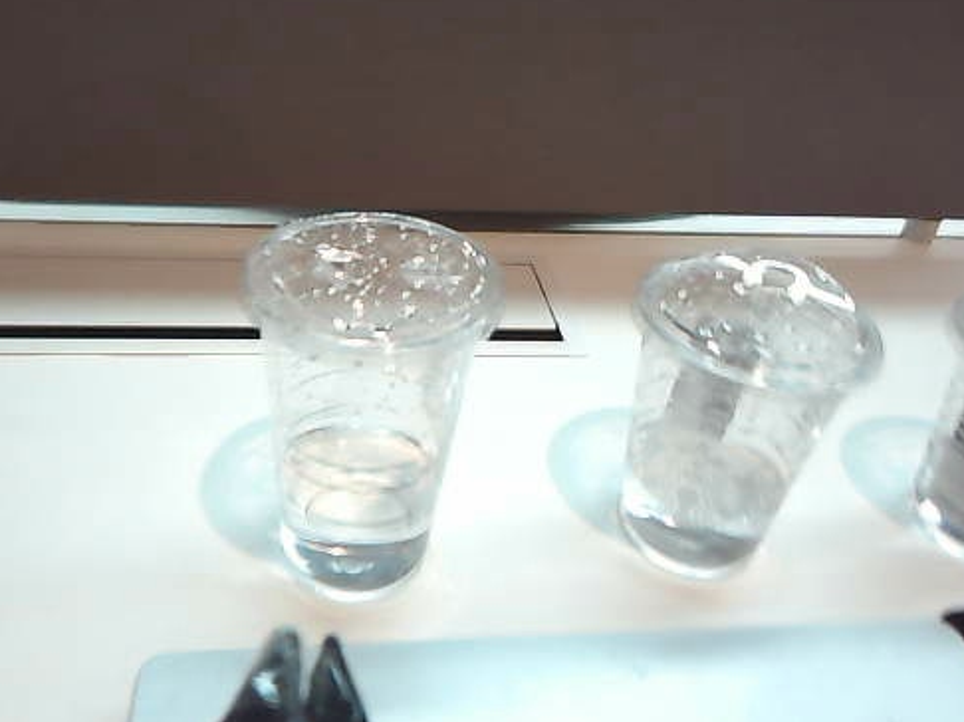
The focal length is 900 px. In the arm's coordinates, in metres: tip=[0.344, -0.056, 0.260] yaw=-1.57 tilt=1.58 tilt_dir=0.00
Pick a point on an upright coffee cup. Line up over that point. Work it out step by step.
Upright coffee cup: at (365, 405)
Going straight down, the gripper lands: below the image
Error right in the image ~ 0.001 m
Error up in the image ~ 0.199 m
Image right, in the arm's axes = (cos(yaw), sin(yaw)) = (cos(-1.57), sin(-1.57)) = (0.001, -1.000)
Image up, in the arm's axes = (-sin(yaw), cos(yaw)) = (1.000, 0.001)
Move = error right * image right + error up * image up = 0.001 * (0.001, -1.000) + 0.199 * (1.000, 0.001) = (0.199, -0.001) m
Target = tip + move = (0.344, -0.056) + (0.199, -0.001) = (0.543, -0.057) m
Distance to move = sqrt(0.199**2 + (-0.001)**2) = 0.199 m
Lined up to begin with (within 0.02 m)? 0.199 >= 0.02, so no
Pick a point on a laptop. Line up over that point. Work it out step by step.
Laptop: at (578, 713)
Going straight down, the gripper lands: below the image
Error right in the image ~ 0.084 m
Error up in the image ~ 0.153 m
Image right, in the arm's axes = (cos(yaw), sin(yaw)) = (cos(-1.57), sin(-1.57)) = (0.001, -1.000)
Image up, in the arm's axes = (-sin(yaw), cos(yaw)) = (1.000, 0.001)
Move = error right * image right + error up * image up = 0.084 * (0.001, -1.000) + 0.153 * (1.000, 0.001) = (0.153, -0.084) m
Target = tip + move = (0.344, -0.056) + (0.153, -0.084) = (0.497, -0.140) m
Distance to move = sqrt(0.153**2 + (-0.084)**2) = 0.175 m
Lined up to begin with (within 0.02 m)? 0.175 >= 0.02, so no
